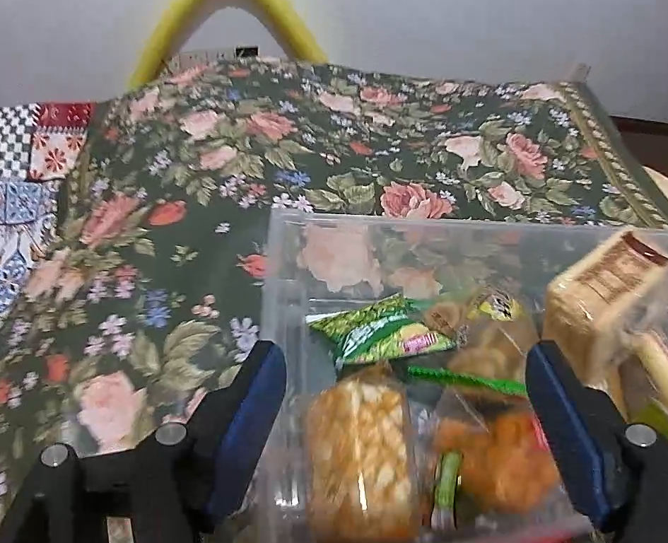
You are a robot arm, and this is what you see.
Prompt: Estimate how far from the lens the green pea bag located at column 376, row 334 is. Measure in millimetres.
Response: about 207 mm

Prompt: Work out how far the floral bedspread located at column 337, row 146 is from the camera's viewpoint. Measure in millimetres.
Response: about 381 mm

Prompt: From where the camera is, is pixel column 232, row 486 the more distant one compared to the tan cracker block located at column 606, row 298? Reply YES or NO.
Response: NO

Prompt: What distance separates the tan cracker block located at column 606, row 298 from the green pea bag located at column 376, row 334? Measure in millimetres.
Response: about 110 mm

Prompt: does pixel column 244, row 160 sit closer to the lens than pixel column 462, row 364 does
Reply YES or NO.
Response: NO

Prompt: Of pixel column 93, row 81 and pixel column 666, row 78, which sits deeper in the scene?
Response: pixel column 666, row 78

